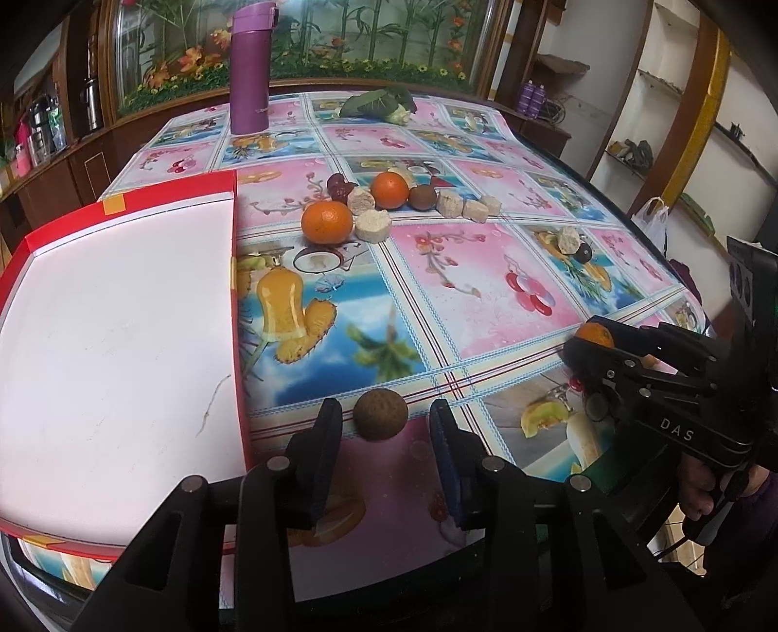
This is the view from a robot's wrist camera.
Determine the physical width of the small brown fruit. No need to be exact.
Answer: Around 25 mm.
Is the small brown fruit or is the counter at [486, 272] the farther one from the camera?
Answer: The counter.
